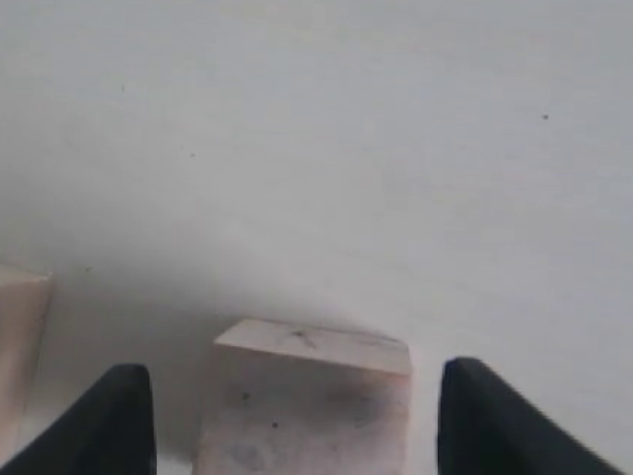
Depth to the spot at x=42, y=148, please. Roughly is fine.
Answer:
0.19m from the camera.
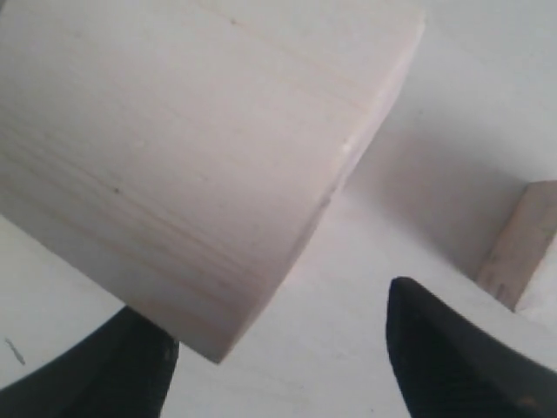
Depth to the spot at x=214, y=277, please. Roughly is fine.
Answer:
0.09m from the camera.
